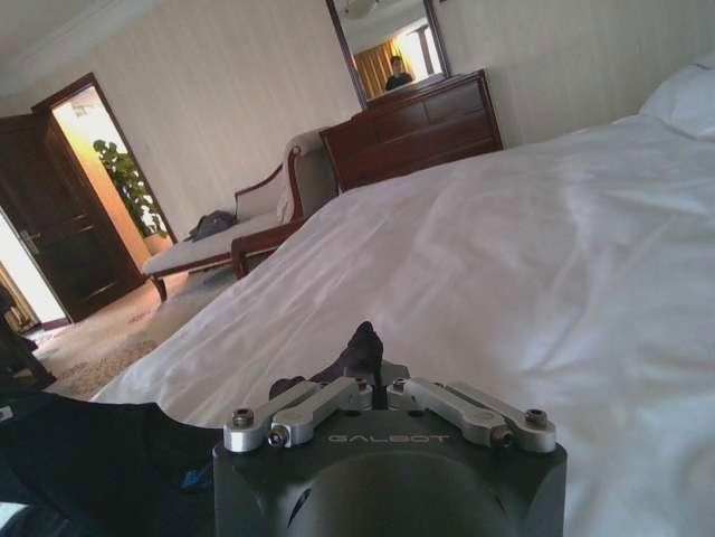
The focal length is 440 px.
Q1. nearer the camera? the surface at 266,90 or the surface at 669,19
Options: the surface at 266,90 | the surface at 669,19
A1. the surface at 669,19

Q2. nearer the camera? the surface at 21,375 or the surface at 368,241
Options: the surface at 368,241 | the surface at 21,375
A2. the surface at 368,241

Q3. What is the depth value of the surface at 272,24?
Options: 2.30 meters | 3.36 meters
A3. 3.36 meters

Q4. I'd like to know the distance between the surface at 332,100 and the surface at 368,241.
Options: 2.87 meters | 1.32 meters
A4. 2.87 meters

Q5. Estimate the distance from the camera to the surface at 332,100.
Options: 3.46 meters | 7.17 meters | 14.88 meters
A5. 3.46 meters

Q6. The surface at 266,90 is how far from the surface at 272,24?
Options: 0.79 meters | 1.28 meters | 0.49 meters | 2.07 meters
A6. 0.49 meters

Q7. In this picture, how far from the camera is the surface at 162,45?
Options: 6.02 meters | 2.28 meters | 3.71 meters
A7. 3.71 meters

